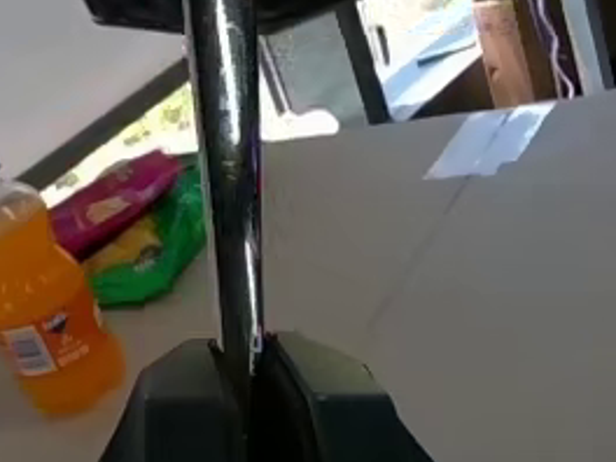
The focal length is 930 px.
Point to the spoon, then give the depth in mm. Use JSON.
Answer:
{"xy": [215, 61], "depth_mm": 100}

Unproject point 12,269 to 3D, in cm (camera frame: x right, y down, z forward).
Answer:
(-15.8, 2.0, 47.6)

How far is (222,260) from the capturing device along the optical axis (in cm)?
9.8

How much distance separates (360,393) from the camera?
79 millimetres

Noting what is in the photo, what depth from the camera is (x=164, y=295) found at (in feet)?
2.06

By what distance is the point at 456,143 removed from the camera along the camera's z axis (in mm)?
702

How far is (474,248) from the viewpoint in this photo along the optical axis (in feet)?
1.81

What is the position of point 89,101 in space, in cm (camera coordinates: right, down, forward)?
(-25.8, -15.3, 107.6)

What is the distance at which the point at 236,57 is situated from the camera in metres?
0.10

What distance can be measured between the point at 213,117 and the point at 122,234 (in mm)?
572

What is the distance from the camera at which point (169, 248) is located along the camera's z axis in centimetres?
63.1

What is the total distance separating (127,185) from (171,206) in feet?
0.22

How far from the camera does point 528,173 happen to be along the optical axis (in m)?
0.62
